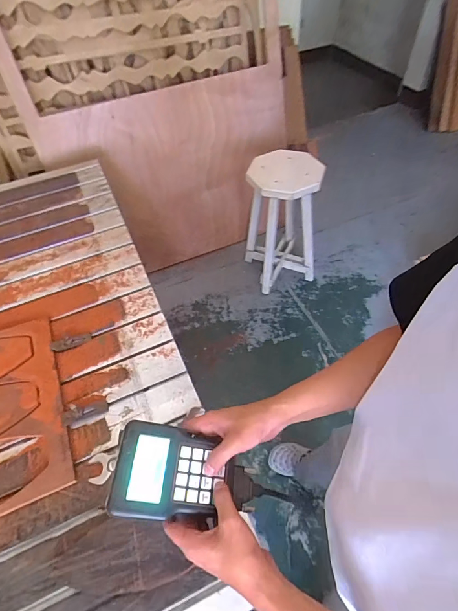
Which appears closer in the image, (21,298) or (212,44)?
(21,298)

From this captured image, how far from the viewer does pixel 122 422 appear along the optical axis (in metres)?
0.791

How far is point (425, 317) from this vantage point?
13.83 inches

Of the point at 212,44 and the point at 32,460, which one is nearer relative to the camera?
the point at 32,460

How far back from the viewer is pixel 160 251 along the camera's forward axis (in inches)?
79.68

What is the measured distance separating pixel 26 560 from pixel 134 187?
1546 millimetres

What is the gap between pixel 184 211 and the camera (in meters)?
1.950

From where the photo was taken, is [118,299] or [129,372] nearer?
[129,372]

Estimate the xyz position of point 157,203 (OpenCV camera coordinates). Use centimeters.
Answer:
(-37.0, -52.8, 187.2)

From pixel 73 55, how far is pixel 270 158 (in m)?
0.959

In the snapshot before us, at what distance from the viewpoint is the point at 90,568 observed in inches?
24.48

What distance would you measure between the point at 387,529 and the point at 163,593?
0.462m

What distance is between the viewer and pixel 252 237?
2.136 meters

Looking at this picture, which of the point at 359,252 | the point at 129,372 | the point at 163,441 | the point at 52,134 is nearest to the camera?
the point at 163,441

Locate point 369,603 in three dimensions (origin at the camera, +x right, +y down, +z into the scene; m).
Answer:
(0.141, 0.298, 0.362)

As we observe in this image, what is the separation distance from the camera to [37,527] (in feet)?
2.221

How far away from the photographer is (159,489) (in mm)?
434

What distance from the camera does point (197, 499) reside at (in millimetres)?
442

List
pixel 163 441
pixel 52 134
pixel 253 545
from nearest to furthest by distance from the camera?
1. pixel 253 545
2. pixel 163 441
3. pixel 52 134

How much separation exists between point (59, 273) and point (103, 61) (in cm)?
111.8

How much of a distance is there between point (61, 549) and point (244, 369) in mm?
1099

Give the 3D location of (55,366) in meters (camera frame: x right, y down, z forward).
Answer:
(-0.418, 0.145, 0.869)

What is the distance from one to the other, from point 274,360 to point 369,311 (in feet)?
1.863
